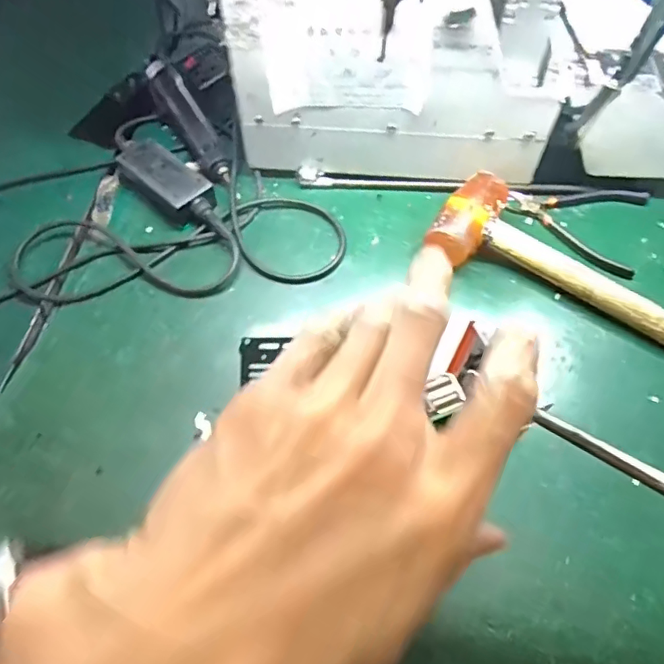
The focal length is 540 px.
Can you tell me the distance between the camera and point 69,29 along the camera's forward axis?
1126mm

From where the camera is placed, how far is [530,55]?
53.9cm

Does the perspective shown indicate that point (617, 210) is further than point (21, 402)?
Yes

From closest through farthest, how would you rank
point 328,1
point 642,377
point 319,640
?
point 319,640
point 328,1
point 642,377

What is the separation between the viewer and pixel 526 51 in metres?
0.534

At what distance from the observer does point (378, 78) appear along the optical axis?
0.505 metres

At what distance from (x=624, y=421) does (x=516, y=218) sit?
23.5cm

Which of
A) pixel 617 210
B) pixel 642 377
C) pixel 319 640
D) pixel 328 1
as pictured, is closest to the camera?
pixel 319 640

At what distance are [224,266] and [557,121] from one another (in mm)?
365

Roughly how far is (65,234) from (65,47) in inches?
32.99

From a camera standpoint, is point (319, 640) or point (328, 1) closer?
point (319, 640)

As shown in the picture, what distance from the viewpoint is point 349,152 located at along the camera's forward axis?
0.595 m

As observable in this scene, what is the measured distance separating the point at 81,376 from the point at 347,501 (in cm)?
43.5

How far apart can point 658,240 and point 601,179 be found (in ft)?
0.292

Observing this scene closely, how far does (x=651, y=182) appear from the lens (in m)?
0.587

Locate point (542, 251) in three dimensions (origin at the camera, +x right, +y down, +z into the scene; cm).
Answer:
(20.8, -8.0, 53.3)

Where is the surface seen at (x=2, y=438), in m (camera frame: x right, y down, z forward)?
(-0.294, 0.095, 0.479)

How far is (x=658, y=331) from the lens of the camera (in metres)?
0.493

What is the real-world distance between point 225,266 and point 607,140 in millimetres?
406

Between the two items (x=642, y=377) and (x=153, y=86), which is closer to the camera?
(x=642, y=377)

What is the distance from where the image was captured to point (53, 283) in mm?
566

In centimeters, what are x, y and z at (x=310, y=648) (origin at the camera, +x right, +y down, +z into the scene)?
(-0.5, 7.4, 12.6)

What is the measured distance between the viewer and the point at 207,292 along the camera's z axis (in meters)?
0.545
